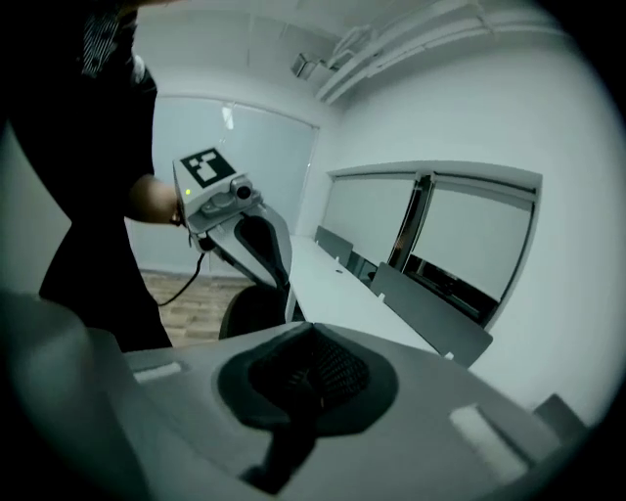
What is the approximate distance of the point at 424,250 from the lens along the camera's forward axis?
0.931 meters

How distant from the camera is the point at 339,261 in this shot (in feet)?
4.821

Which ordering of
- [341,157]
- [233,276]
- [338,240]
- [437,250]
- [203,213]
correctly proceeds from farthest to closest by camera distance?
[233,276] > [341,157] > [338,240] > [437,250] > [203,213]

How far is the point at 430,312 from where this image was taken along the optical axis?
641 millimetres

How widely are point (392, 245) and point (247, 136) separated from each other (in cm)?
202.7

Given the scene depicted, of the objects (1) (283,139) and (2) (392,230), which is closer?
(2) (392,230)

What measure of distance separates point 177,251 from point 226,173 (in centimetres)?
221.8

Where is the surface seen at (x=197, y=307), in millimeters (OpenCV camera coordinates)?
(-1247, 639, 1279)

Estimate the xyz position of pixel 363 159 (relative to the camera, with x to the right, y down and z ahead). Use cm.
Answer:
(51.8, -92.4, 134.2)

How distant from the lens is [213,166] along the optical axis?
0.474ft

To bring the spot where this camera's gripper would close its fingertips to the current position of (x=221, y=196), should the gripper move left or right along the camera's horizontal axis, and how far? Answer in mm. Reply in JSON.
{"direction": "left", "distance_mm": 104}

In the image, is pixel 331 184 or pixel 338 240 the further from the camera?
pixel 331 184

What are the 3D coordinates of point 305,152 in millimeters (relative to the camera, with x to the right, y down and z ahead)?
(-103, -1318, 1807)

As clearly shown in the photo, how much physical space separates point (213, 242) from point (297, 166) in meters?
2.033

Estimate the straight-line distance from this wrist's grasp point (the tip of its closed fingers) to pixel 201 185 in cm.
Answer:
17.3

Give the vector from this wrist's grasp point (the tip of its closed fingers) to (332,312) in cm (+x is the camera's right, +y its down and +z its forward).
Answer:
(10.9, 29.5, 64.9)

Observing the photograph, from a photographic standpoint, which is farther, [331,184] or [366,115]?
[331,184]

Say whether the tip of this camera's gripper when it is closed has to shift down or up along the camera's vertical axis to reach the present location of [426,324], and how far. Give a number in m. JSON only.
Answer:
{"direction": "down", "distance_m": 0.370}

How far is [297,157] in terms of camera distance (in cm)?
179.7

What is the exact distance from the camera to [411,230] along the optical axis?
1.042m

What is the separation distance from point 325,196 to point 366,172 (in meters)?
0.769

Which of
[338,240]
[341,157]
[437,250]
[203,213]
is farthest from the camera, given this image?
[341,157]

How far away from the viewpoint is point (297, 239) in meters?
2.000

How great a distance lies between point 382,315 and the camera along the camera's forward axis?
813mm

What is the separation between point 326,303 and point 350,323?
180 mm

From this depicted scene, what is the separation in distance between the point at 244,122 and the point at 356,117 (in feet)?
4.576

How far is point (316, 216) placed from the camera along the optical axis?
2.196m
